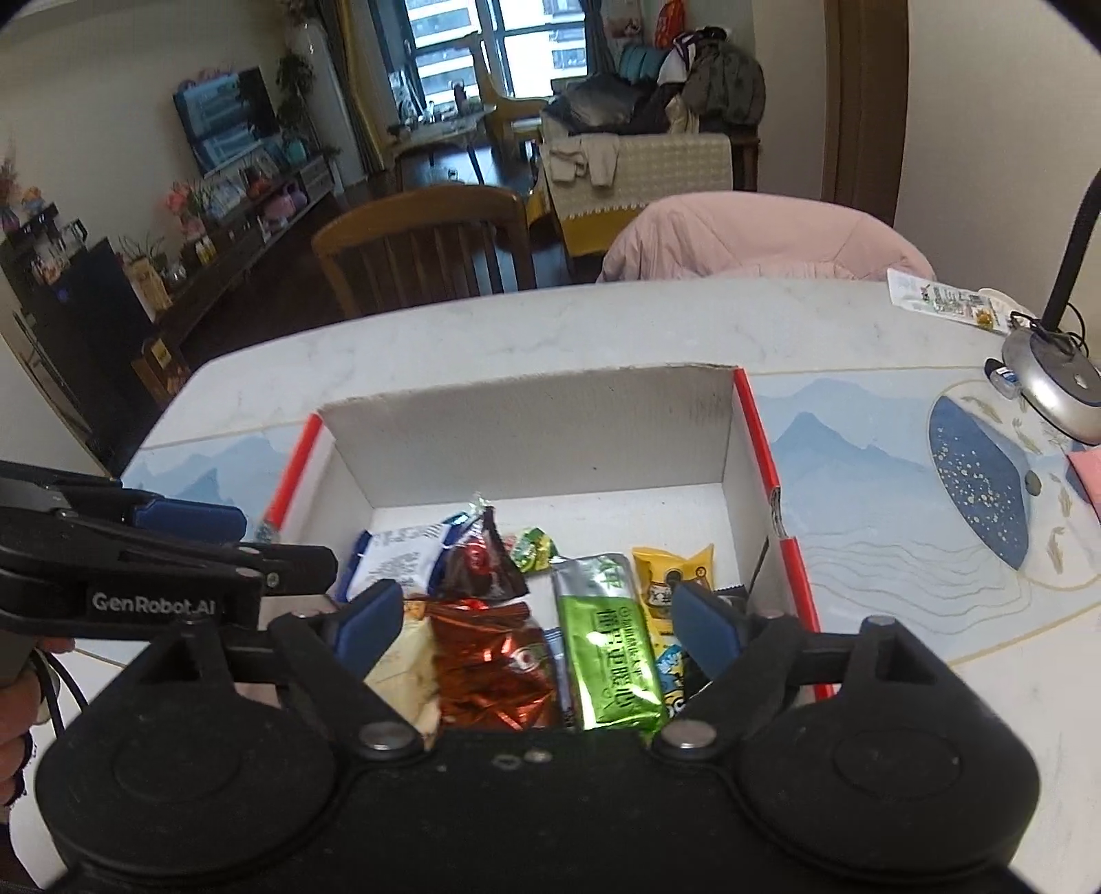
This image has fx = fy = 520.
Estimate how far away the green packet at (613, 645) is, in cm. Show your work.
Real size ≈ 4.4 cm
Edge pixels: (566, 655), (650, 638)
Size in the image = √((650 − 566)² + (655 − 638)²) = 86 px
Distance = focal length × real size ÷ size in the image = 520 × 4.4 ÷ 86 = 26.6 cm
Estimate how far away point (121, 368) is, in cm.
173.5
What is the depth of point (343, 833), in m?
0.039
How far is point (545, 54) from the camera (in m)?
3.431
